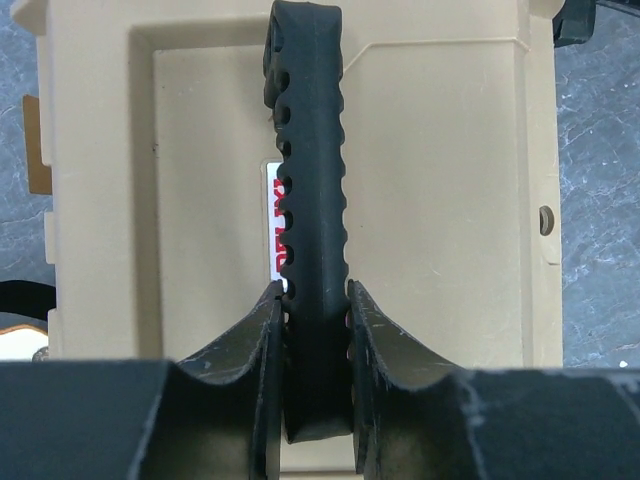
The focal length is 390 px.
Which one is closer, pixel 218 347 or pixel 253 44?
pixel 218 347

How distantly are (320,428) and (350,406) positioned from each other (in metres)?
0.012

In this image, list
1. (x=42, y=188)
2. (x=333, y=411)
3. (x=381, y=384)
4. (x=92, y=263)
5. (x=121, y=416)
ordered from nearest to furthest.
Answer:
1. (x=121, y=416)
2. (x=381, y=384)
3. (x=333, y=411)
4. (x=92, y=263)
5. (x=42, y=188)

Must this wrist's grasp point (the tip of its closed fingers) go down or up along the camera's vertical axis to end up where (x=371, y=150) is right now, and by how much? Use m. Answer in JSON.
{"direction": "up", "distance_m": 0.057}

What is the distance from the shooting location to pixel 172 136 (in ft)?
0.544

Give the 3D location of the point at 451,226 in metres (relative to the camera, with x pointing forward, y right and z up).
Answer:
(0.159, 0.051, 0.006)

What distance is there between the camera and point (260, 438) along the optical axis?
7.3 centimetres

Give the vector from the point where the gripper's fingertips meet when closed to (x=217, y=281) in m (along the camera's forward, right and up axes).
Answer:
(0.016, -0.044, 0.003)

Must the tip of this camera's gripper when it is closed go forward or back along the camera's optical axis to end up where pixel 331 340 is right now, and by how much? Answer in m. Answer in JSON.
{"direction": "back", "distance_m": 0.027}

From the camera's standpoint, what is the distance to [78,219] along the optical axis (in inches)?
6.10

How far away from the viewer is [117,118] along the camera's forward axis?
15.5cm

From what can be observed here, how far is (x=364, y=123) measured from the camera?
15.9 centimetres

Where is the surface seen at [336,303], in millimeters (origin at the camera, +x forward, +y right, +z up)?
(123, 3, -20)

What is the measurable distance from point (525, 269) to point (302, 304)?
0.096 metres

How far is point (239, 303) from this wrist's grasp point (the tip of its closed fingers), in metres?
0.038

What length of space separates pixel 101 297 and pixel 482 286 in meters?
0.153

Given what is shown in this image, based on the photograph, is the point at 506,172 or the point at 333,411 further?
the point at 506,172

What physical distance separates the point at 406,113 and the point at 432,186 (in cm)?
3.2

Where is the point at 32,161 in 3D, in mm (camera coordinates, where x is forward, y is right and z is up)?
(292, -222, 60)

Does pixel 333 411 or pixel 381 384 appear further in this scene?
pixel 333 411

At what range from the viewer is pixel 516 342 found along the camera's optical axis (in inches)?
6.20

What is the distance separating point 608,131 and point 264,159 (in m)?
0.370

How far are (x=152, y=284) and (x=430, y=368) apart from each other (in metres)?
0.129

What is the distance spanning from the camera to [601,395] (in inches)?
1.23

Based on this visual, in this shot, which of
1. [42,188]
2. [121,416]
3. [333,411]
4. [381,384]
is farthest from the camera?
[42,188]

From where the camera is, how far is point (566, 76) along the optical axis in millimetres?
373

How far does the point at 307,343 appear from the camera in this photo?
12.2 cm
